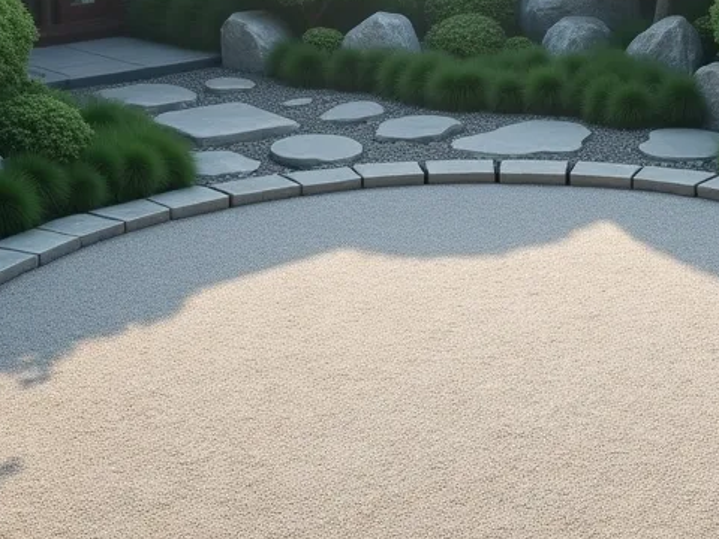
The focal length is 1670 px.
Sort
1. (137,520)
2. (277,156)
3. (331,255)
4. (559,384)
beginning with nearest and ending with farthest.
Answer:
(137,520) → (559,384) → (331,255) → (277,156)

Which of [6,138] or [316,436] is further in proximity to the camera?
[6,138]

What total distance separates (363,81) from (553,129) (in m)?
1.80

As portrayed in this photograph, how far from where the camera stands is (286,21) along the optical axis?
13.0 meters

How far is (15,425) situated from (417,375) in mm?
1606

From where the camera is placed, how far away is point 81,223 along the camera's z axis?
29.5ft

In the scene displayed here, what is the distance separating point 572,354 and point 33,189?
11.1 feet

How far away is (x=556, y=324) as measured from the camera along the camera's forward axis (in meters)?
7.42

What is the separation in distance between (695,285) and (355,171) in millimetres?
2636

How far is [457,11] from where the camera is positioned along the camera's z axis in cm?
1271

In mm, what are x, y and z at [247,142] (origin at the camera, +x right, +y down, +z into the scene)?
(-697, -793, 10705)

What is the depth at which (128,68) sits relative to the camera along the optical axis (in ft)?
40.9

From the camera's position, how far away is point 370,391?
6741 millimetres

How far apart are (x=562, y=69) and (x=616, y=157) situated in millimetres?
1333

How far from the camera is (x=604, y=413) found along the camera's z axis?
643 cm

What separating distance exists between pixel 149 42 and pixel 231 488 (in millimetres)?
8141

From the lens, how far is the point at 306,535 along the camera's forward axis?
5.51 meters

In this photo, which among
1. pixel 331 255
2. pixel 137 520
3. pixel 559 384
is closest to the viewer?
pixel 137 520

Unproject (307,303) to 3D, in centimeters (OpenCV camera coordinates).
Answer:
(-24, 16, 781)

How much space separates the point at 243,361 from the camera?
7092mm

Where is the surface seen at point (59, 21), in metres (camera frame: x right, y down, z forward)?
(-2.32, -1.92, 13.41)

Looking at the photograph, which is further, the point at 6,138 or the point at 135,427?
the point at 6,138

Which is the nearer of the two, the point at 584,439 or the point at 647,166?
the point at 584,439
